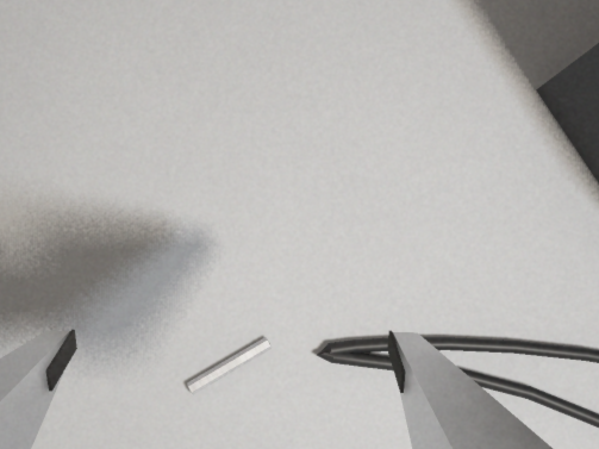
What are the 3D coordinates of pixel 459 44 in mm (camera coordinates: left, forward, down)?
(-60, 240, -68)

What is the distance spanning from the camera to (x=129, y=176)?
0.216 meters

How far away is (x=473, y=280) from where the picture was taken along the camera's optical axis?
22.6 cm

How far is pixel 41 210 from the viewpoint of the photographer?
211mm

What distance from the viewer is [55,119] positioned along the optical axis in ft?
0.710

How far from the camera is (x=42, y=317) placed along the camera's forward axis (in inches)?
8.08

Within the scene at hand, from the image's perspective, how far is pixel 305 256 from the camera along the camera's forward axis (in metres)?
0.220

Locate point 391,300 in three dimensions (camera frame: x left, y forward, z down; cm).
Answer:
(-3.2, 22.1, 2.7)

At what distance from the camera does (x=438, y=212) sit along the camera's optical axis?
8.99 inches

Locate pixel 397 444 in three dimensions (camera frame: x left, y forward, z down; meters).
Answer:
(-0.033, 0.213, 0.074)

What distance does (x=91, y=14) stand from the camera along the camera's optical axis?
0.224 meters

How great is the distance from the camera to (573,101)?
22.6 centimetres
